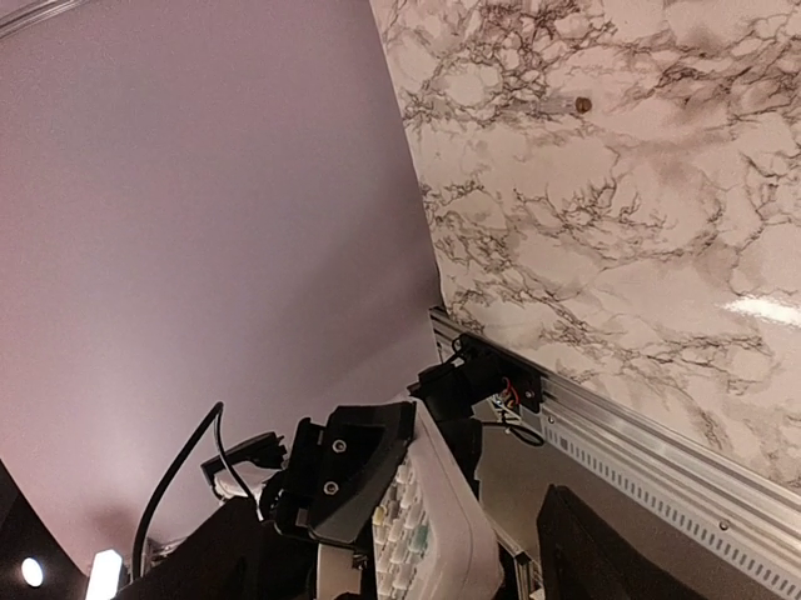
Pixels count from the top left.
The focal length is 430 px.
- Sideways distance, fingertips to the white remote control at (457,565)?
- About 1.3 centimetres right, I think.
